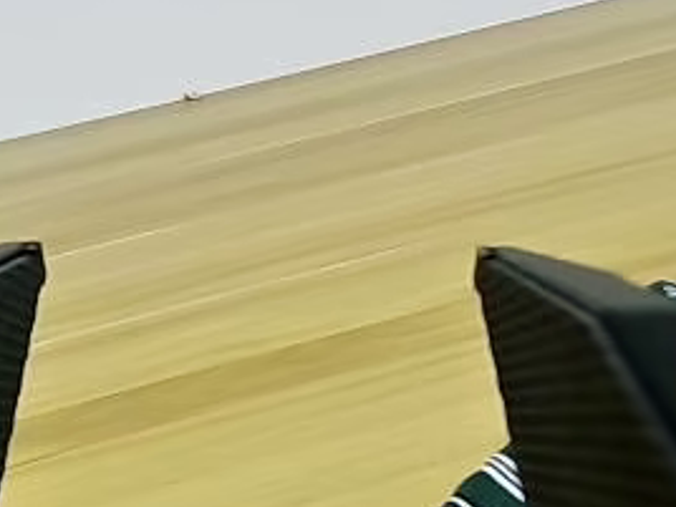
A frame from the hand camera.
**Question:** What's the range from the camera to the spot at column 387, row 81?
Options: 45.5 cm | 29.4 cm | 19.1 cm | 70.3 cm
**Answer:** 70.3 cm

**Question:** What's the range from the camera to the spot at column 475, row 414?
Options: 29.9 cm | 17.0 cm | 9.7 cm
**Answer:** 29.9 cm

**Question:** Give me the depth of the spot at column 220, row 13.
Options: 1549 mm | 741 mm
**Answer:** 741 mm

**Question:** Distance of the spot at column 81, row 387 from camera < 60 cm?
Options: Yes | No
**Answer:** Yes

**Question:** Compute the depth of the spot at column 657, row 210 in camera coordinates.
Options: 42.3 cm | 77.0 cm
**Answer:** 42.3 cm

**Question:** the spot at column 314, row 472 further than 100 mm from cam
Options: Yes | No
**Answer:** Yes

